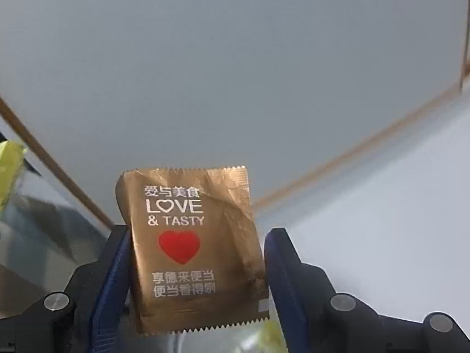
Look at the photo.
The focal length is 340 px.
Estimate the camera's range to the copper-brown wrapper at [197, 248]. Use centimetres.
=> The depth is 11.6 centimetres.
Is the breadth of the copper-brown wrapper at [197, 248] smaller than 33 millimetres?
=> No
